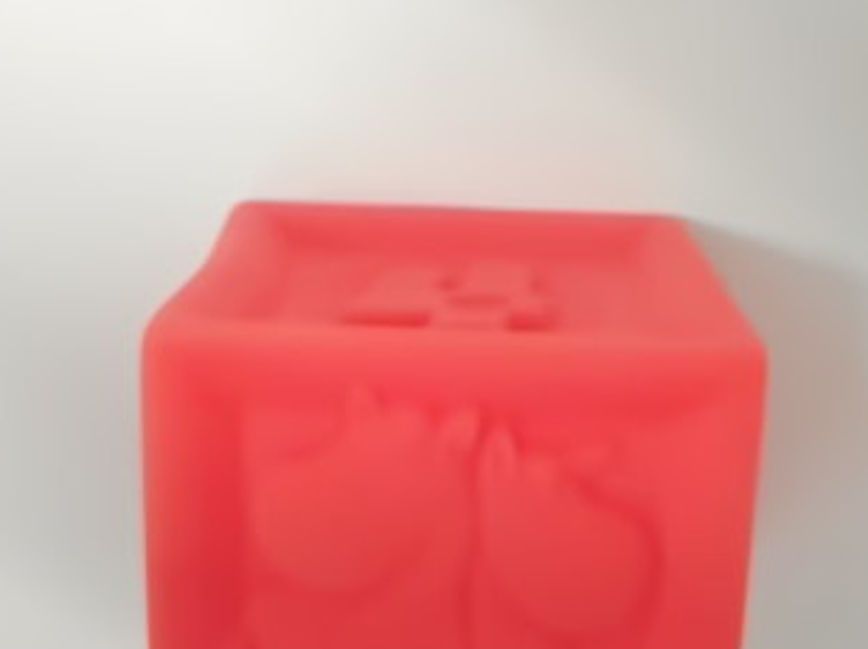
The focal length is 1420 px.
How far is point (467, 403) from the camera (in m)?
0.12
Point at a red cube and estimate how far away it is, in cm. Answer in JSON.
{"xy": [453, 436], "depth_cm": 12.4}
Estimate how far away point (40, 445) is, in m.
0.18
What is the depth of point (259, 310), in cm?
12.9
